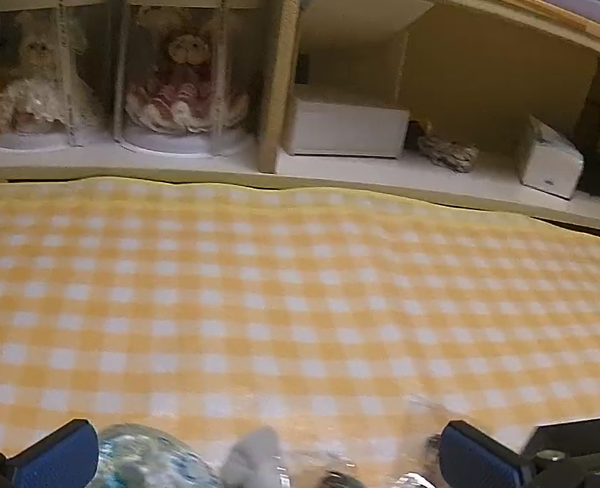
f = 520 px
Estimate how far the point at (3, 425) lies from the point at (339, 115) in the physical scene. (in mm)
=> Around 555 millimetres.
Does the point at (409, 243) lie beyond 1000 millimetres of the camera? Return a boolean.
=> False
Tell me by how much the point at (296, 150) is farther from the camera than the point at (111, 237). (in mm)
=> Around 200 millimetres.
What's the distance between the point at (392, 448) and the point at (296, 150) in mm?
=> Around 446 millimetres.
